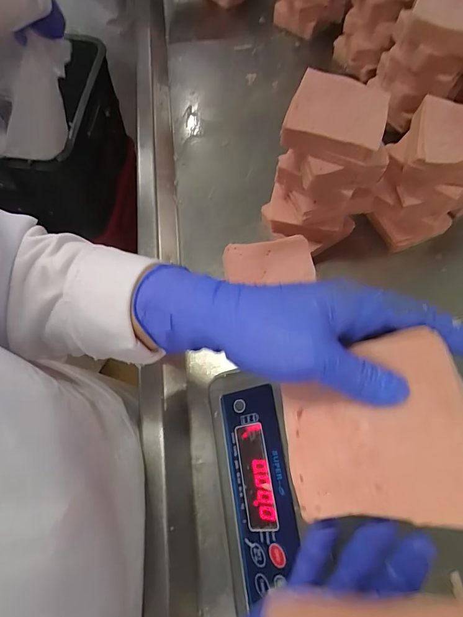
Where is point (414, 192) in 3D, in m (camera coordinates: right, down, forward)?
(0.214, -0.135, 0.436)

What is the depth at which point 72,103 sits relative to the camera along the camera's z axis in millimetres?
800

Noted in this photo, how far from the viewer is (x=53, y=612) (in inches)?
7.28

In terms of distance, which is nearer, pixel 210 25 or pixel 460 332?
pixel 460 332

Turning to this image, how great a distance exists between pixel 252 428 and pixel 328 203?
0.859ft

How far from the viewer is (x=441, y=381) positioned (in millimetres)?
184

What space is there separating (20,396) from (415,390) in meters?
0.210

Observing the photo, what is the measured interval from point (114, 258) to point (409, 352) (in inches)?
7.64

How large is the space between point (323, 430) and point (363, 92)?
0.354m

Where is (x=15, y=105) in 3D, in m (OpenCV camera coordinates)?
(-0.345, -0.324, 0.598)

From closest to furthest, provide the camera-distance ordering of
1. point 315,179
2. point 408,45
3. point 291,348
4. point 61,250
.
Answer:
point 291,348
point 61,250
point 315,179
point 408,45

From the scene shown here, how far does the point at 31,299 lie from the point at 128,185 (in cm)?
90.2

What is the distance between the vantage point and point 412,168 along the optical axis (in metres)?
0.407

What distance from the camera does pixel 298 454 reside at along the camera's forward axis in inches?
8.10

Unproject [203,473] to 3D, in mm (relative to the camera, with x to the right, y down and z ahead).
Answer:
(-30, 178, 403)

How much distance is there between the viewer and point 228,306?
0.657 feet

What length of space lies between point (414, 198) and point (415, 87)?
0.645 feet

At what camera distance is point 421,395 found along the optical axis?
0.609 feet

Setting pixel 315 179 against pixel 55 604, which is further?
pixel 315 179

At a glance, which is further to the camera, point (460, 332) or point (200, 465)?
point (200, 465)

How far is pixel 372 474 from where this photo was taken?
18.9 cm

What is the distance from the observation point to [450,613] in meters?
0.148

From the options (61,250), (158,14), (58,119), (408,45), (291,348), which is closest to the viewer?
(291,348)
